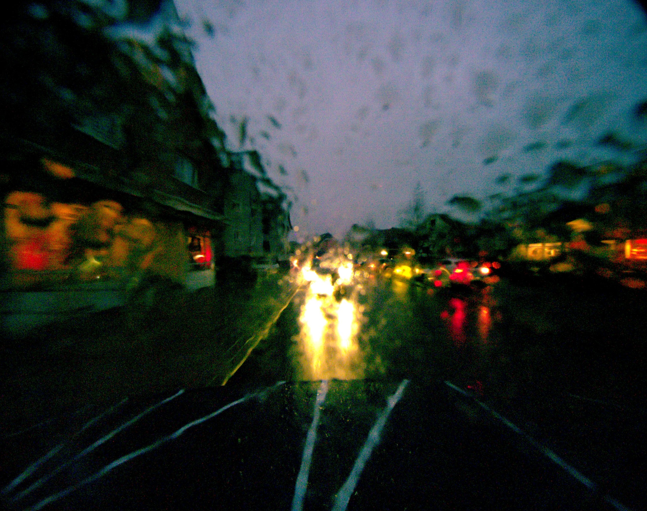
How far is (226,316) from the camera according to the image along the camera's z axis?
6.84 meters

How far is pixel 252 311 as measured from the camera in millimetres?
7565

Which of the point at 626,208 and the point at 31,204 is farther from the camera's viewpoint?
the point at 626,208

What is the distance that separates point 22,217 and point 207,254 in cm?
743

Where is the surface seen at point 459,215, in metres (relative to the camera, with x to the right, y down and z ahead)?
(27.56, -8.14, 48.63)

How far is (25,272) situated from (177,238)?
500 centimetres

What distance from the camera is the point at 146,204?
6.88 metres

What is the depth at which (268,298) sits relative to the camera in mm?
9916

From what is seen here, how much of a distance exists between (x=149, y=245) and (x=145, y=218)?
1.98 meters

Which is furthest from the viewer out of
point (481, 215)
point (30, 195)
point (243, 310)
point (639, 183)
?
point (481, 215)

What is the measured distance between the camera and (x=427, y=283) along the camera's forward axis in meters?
13.4

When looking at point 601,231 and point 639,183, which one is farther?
point 601,231

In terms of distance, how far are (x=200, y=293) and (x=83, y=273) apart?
480cm

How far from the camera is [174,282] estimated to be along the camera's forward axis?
9835 mm

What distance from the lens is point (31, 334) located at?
4993mm

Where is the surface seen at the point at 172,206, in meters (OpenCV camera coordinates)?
(-4.99, -1.59, 7.99)

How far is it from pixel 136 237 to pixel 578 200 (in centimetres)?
3469

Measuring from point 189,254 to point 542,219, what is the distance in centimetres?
3641

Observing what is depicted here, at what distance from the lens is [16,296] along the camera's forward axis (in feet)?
15.6

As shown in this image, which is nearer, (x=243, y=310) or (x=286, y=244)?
(x=243, y=310)

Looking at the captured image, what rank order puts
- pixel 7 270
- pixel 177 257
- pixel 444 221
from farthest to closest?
pixel 444 221
pixel 177 257
pixel 7 270

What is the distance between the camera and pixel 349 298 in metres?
9.85

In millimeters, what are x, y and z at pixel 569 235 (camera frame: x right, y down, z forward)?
(24801, -1965, 24023)
